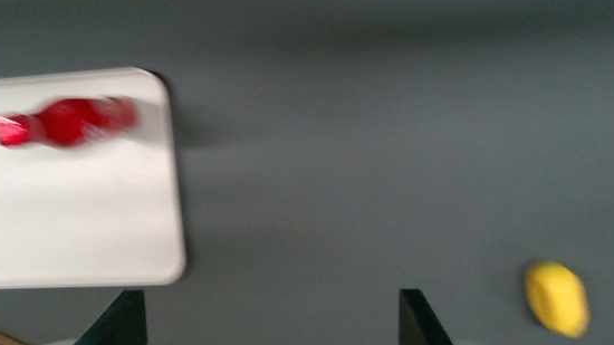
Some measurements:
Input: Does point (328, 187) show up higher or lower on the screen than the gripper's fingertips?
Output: Higher.
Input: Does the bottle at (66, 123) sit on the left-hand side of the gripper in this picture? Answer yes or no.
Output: Yes.
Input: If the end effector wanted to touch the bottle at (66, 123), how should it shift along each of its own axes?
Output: Left by 19.2 cm; up by 4.8 cm; forward by 23.0 cm.
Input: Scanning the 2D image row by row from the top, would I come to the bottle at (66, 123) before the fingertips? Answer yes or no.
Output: Yes.
